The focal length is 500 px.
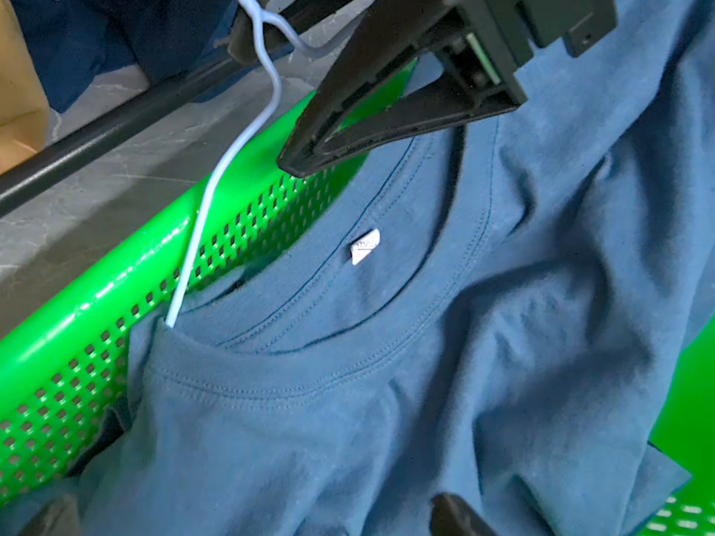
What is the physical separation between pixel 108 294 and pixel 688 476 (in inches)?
10.23

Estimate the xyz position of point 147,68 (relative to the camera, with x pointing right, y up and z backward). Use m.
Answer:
(-0.140, 0.124, -0.303)

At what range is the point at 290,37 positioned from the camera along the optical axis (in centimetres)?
19.4

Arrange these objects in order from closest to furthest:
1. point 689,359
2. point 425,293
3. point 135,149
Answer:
1. point 425,293
2. point 689,359
3. point 135,149

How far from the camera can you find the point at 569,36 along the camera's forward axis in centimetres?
15.8

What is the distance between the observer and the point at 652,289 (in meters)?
0.23

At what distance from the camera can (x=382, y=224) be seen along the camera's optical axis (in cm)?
23.3

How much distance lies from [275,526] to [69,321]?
0.11 metres

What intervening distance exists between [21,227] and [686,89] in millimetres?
344

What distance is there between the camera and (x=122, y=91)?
0.32 m

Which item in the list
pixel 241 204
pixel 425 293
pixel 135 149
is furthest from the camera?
pixel 135 149

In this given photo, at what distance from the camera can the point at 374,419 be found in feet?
0.78

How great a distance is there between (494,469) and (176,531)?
143 mm

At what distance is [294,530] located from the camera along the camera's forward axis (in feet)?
0.66

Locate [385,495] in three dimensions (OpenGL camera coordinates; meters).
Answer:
(0.009, -0.095, -0.234)

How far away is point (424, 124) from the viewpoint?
177 mm

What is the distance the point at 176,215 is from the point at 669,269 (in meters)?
0.20

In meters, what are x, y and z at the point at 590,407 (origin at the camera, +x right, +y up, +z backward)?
(0.092, -0.053, -0.232)

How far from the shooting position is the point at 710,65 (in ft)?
0.82

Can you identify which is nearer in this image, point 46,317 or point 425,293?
point 46,317

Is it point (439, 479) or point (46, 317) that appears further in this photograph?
point (439, 479)

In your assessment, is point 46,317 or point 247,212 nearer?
point 46,317

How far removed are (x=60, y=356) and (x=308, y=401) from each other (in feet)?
0.32
